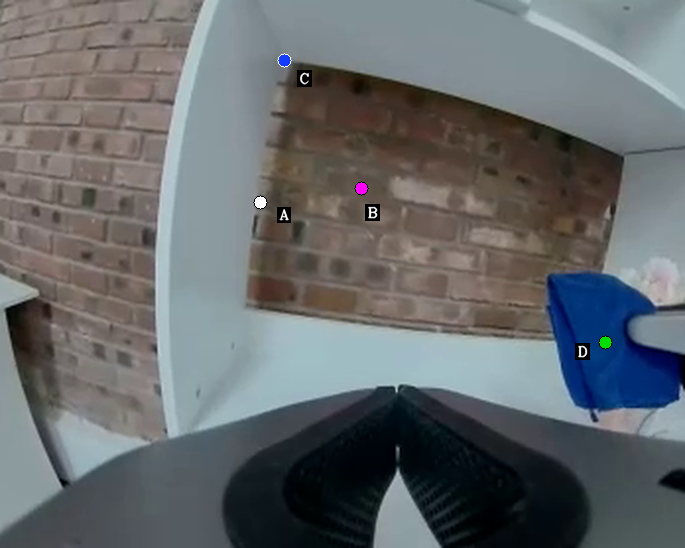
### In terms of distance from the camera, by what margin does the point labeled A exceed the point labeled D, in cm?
36.8

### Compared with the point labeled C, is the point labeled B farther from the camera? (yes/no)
yes

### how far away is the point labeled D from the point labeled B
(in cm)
45.4

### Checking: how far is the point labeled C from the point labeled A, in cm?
25.4

